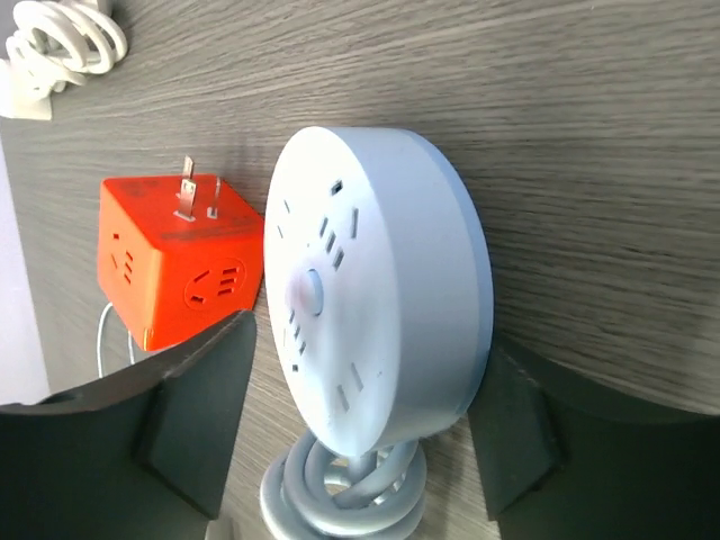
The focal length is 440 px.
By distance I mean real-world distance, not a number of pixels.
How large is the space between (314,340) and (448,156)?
0.241 feet

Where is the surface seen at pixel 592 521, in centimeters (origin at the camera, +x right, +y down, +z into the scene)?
(3.5, 3.9, 6.7)

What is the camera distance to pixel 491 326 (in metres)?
0.110

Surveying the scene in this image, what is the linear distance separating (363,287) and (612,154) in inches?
2.87

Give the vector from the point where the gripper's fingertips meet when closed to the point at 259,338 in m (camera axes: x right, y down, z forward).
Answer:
(-0.053, 0.019, 0.091)

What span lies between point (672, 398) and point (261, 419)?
8.14 inches

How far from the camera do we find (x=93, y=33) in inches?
10.08

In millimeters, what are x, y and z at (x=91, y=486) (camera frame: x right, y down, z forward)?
(-39, 32, 63)

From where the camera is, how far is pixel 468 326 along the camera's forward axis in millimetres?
106

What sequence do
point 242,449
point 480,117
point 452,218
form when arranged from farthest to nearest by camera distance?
point 242,449 → point 480,117 → point 452,218

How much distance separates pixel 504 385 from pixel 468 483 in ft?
0.280

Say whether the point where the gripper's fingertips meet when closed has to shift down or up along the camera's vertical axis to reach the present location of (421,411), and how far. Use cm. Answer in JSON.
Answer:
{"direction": "down", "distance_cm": 1.7}

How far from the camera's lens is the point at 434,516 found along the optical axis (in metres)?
0.179

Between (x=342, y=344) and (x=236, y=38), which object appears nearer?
(x=342, y=344)

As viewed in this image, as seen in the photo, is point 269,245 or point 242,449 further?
point 242,449

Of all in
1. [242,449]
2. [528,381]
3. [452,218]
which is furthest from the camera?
[242,449]

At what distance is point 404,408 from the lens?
0.107 meters

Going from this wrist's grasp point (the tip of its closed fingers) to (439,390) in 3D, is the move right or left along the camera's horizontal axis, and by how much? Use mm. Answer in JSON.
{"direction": "right", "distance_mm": 22}

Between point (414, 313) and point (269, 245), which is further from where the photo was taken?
point (269, 245)

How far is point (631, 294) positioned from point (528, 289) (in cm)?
2.8

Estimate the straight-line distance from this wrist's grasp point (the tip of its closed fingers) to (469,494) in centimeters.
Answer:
8.1

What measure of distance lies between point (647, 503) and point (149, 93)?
1.010ft

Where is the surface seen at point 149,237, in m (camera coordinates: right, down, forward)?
(-0.085, -0.013, 0.175)

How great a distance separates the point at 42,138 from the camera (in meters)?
0.439

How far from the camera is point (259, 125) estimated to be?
20.6cm

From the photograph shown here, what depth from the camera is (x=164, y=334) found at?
0.647 feet

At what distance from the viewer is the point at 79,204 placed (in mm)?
401
